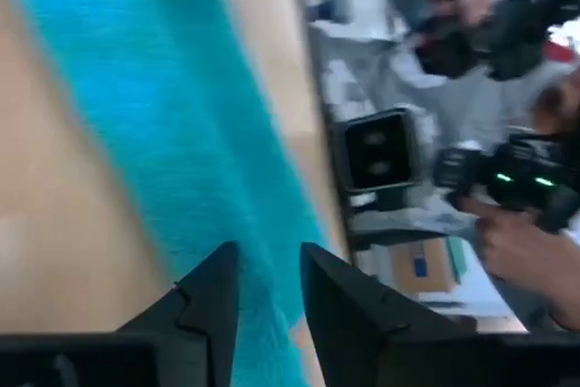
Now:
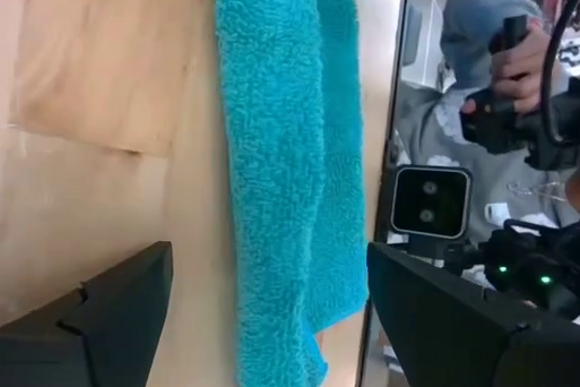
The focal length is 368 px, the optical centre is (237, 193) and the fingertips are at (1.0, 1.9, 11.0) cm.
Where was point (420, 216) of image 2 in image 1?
[369, 171]
